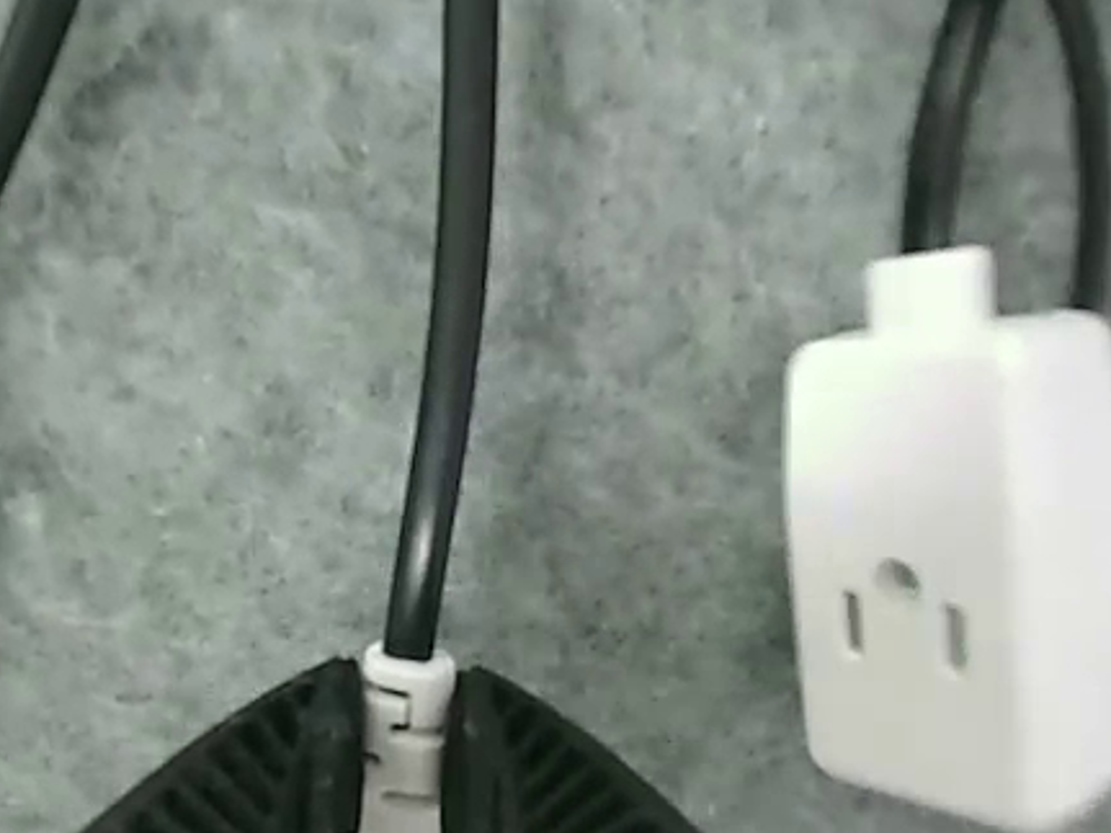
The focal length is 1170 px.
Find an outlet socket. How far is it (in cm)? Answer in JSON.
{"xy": [965, 573], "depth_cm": 12.1}
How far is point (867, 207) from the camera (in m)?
0.13
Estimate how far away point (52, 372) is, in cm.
13.8
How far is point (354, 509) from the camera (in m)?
0.14
